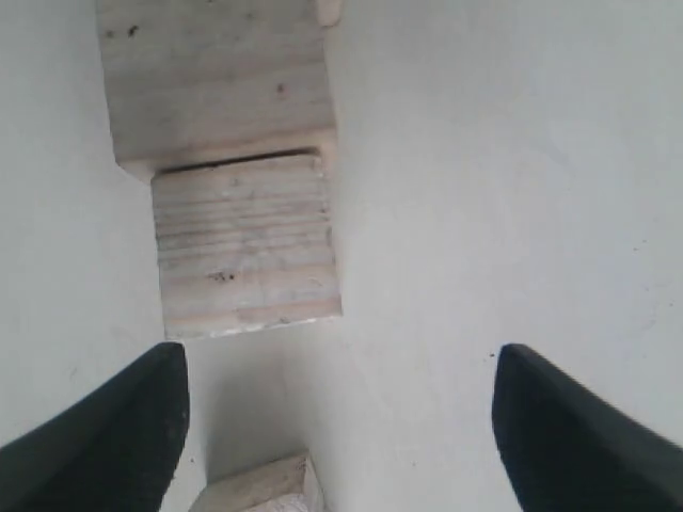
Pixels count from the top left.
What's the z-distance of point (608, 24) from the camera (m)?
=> about 0.204 metres
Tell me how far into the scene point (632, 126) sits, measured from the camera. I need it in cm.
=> about 20.0 centimetres
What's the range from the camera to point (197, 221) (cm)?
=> about 14.4 centimetres
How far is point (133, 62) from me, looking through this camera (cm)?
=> about 13.8 centimetres
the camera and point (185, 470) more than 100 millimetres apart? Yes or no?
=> yes
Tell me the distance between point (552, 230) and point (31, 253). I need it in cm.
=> about 19.3 centimetres
